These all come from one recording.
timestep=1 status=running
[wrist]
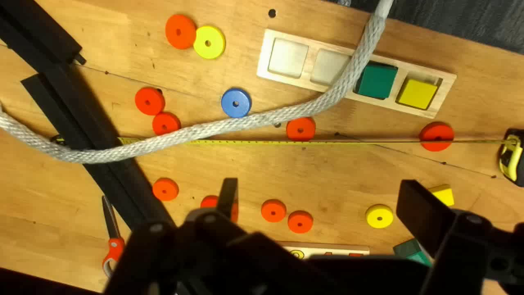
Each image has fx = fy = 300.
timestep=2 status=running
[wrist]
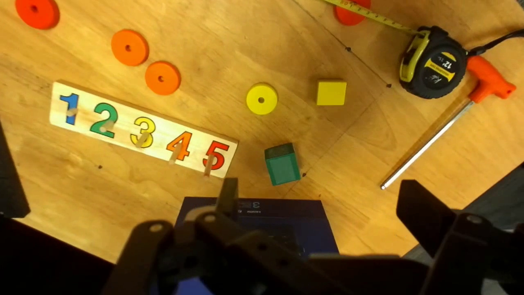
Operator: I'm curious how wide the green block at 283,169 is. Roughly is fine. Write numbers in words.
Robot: four centimetres
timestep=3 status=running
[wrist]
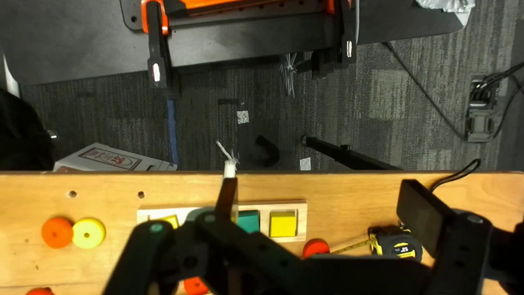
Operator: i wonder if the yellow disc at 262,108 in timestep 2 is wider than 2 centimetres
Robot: yes
